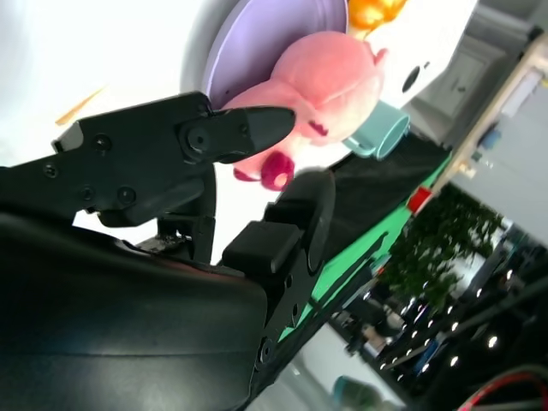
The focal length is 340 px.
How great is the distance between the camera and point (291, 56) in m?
0.314

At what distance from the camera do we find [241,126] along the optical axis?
0.097 metres

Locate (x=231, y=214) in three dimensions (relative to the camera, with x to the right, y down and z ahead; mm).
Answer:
(-64, 9, 486)

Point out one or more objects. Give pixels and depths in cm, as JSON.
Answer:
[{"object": "doll", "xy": [330, 77], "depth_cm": 29.8}, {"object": "plate", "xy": [266, 35], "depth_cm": 31.7}]

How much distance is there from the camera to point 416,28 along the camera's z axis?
1.840ft

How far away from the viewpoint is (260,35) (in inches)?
12.27

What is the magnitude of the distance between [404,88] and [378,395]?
1121mm

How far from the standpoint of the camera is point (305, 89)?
0.986 feet

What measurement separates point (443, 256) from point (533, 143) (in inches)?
84.74

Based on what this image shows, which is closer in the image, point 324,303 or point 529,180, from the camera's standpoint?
point 324,303

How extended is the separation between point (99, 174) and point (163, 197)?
0.055 ft

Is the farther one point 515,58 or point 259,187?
point 515,58

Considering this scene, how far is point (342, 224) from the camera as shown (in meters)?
0.954

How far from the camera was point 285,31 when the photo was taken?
0.332 m

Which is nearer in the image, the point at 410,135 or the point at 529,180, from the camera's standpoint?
the point at 410,135

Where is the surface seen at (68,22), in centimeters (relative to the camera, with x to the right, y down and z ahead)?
(-12.1, -10.8, 19.4)

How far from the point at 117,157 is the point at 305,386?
1.683 metres

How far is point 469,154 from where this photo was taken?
2.083 meters
